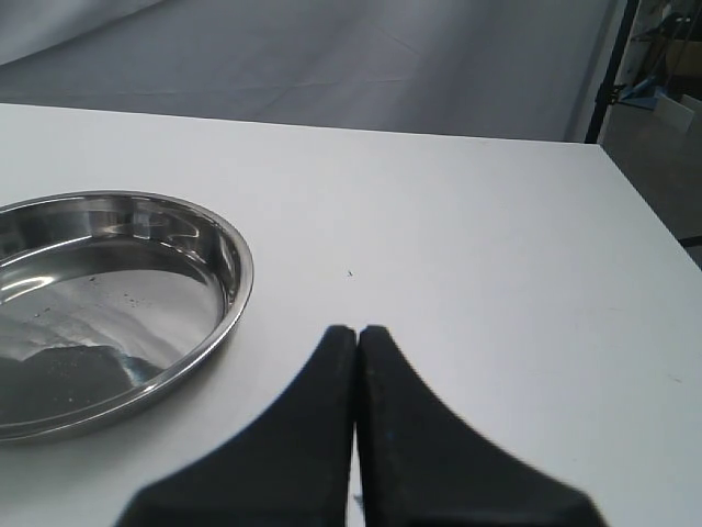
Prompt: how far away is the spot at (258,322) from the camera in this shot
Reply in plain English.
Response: Measured from the camera, the spot at (258,322) is 373 mm away.

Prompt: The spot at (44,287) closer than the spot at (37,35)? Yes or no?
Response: Yes

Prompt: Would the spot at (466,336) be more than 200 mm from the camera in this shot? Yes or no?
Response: Yes

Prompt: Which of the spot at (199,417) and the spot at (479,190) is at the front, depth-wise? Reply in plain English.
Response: Depth-wise, of the spot at (199,417) and the spot at (479,190), the nearer is the spot at (199,417).

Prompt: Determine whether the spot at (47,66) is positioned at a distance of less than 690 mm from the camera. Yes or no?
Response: No

